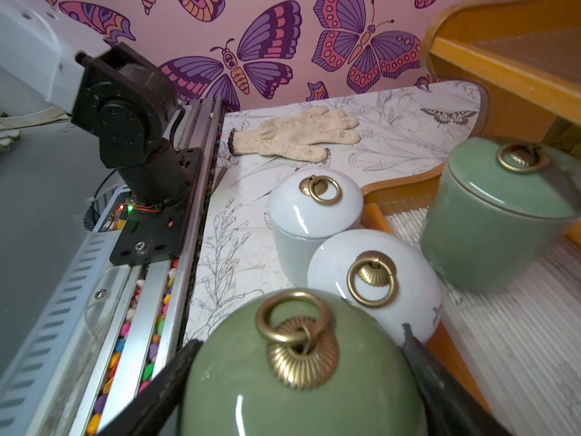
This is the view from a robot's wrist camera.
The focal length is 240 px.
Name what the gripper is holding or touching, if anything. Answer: A green lidded canister
how far away is the spot at pixel (203, 391) from the camera in this shot Answer: Approximately 0.070 m.
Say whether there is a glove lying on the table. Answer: Yes, there is.
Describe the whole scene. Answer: Several white and green lidded canisters with brass-coloured ring handles are in view, some near a wooden structure with a ribbed, translucent surface. A cream knitted glove lies on a white surface printed with line drawings of plants, in front of a pink wall with purple butterflies. On the left, a black and white robot arm is mounted beside metal rails with colourful round pieces between them.
